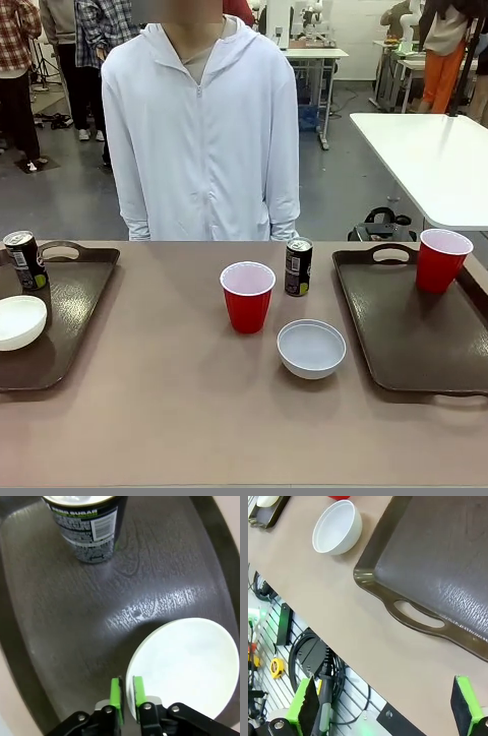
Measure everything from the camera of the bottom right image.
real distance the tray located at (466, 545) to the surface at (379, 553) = 153mm
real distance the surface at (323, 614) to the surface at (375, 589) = 141mm
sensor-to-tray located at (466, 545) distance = 315mm
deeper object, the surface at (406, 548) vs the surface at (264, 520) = The surface at (264, 520)
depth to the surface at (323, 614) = 481mm
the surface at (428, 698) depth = 308mm
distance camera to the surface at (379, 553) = 413mm
